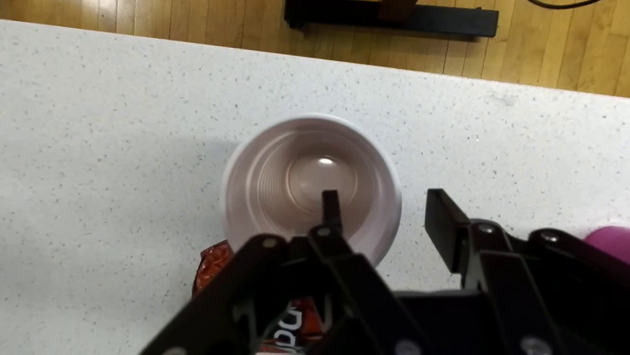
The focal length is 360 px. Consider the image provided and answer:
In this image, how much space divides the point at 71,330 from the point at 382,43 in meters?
1.03

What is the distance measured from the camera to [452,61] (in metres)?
1.09

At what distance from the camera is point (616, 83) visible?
107.3 centimetres

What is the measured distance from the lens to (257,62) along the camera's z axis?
1.007 ft

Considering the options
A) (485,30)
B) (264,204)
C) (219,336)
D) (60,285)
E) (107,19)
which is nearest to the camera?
(219,336)

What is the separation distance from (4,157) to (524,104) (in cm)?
45.8

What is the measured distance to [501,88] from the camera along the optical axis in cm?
30.3

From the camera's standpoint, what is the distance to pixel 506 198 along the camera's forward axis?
0.31 metres

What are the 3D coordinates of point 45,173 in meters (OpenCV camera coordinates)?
(-0.245, -0.004, 0.325)

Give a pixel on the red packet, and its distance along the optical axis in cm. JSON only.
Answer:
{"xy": [291, 326], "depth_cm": 24.3}

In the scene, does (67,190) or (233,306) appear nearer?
(233,306)

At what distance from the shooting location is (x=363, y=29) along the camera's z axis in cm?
109.3

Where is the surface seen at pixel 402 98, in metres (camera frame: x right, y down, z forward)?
(0.073, -0.067, 0.307)

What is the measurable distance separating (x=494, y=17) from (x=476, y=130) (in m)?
0.89

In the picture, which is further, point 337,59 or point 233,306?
point 337,59

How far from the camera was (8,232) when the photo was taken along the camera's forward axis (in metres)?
0.33

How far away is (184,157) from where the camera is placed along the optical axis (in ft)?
1.04

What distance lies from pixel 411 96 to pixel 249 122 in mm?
140
